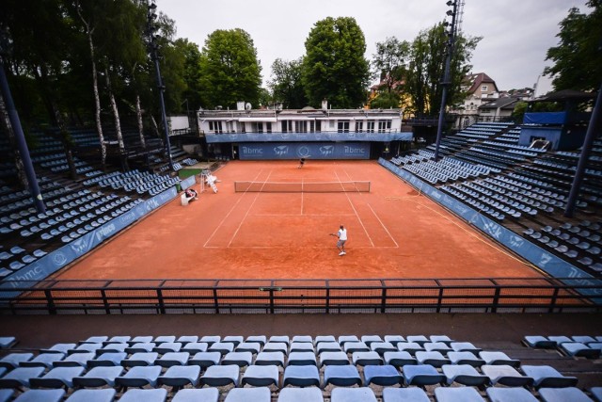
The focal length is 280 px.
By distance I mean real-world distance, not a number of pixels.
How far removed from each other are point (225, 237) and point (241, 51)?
4150cm

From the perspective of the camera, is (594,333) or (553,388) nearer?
(553,388)

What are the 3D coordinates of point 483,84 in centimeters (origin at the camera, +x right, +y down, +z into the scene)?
(5032, -3225, 7812)

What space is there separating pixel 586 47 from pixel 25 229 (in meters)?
44.7

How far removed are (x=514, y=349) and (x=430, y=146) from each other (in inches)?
1457

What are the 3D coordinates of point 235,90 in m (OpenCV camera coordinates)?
(-11.31, -19.03, 48.88)

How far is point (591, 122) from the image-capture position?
15.3m

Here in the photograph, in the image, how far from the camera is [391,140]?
4216cm

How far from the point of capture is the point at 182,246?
15938 mm

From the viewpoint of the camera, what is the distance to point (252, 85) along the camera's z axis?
5019cm

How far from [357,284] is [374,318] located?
9.13 ft

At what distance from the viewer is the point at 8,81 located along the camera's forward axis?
21.1 meters

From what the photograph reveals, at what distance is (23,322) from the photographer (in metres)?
8.67

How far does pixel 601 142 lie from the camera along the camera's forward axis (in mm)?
22859

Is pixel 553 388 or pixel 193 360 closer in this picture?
pixel 553 388

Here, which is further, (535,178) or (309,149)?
(309,149)

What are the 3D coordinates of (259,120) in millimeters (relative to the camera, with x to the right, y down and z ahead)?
(-6356, -12283, 42906)

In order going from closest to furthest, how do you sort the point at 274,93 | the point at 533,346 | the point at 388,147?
1. the point at 533,346
2. the point at 388,147
3. the point at 274,93

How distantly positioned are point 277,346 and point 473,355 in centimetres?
401

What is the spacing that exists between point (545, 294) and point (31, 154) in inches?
1402

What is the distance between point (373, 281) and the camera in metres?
11.9

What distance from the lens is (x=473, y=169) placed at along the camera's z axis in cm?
2661

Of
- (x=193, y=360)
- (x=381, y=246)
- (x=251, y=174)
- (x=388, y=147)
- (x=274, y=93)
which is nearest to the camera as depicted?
(x=193, y=360)
